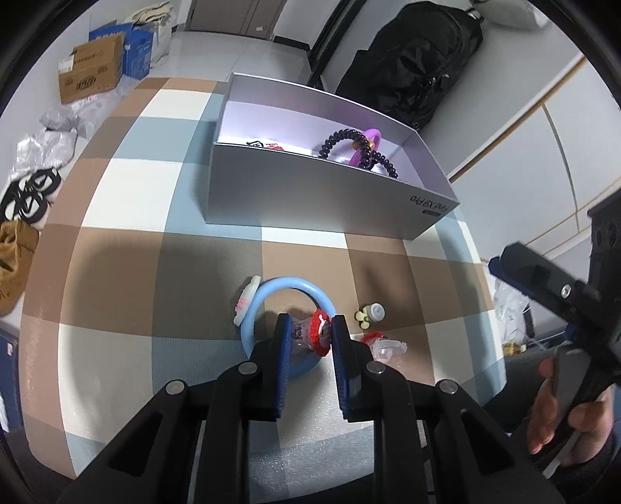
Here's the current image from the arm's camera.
How much distance separates the camera from point (368, 277)? I need it in centimetres. Tell me briefly.
Answer:
17.1 cm, roughly.
From the camera, how far is point (234, 328)? I need it in centimetres. Tell me briefly.
Answer:
Depth: 12.0 cm.
What is the distance between the camera and point (472, 372)? I need it in centimetres. Tell me briefly.
Answer:
That's 17.5 cm.
Tell me: point (310, 59) or point (234, 252), which is nearer the camera? Tell me briefly.
Answer:
Point (234, 252) is closer.
From where the camera sits, does point (432, 355) lie nearer than point (156, 169)? Write 1 for yes and 0 for no.
Answer:
0
